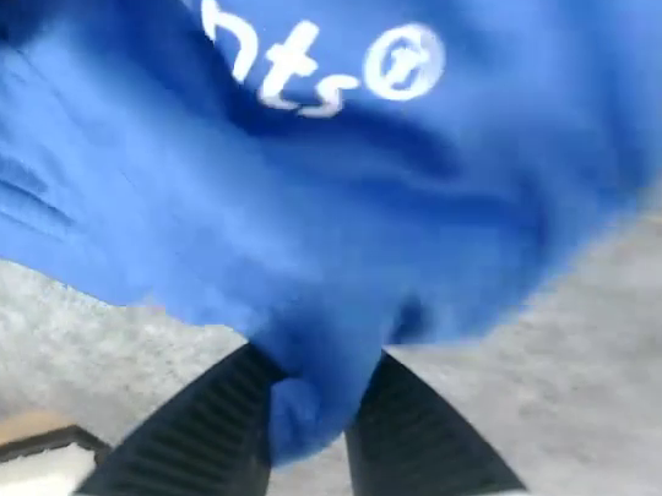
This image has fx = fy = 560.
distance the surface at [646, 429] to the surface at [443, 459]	15.6cm
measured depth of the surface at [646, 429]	20.4cm
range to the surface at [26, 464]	24.7cm
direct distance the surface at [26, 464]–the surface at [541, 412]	21.7cm
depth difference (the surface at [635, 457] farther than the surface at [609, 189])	6.8cm
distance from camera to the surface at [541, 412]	20.4cm
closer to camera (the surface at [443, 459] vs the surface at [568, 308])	the surface at [443, 459]
